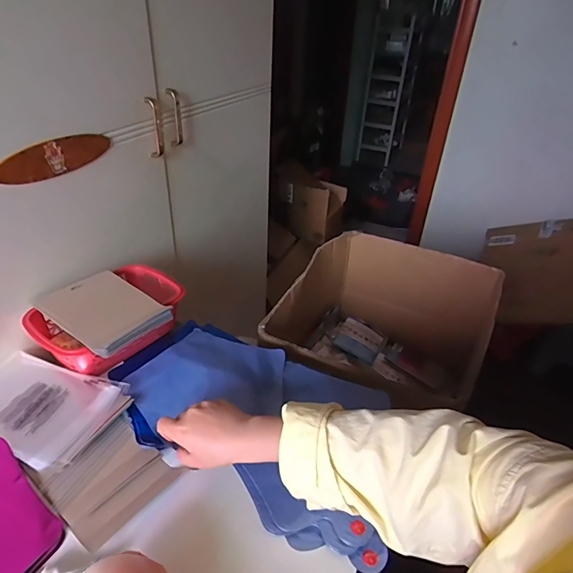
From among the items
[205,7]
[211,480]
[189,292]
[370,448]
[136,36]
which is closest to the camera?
[370,448]

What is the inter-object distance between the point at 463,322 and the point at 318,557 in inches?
37.95

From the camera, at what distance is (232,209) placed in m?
1.52

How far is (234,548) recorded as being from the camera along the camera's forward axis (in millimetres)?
449

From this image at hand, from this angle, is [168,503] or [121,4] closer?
[168,503]

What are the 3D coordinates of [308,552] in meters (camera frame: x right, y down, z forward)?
(0.023, 0.285, 0.446)

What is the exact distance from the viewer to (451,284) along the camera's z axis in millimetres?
1134

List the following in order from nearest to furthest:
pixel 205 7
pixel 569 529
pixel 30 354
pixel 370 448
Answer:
1. pixel 569 529
2. pixel 370 448
3. pixel 30 354
4. pixel 205 7

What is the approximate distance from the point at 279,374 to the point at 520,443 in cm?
36.1

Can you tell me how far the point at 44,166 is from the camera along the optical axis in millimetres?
589

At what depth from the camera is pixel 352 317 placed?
4.212ft

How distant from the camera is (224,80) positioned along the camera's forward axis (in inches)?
51.48

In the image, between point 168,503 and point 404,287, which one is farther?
point 404,287

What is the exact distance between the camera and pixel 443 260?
1077mm

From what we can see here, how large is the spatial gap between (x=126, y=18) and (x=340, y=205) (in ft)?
5.04

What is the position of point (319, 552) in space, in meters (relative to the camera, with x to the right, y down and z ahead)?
(0.035, 0.285, 0.445)

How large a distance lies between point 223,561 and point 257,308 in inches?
50.22

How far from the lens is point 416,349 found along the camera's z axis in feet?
4.16

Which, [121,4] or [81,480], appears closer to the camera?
[81,480]

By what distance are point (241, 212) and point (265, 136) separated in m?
0.30

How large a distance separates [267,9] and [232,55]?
207mm

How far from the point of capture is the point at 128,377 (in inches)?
24.44

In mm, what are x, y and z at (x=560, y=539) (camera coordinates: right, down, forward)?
(182, 168, 276)
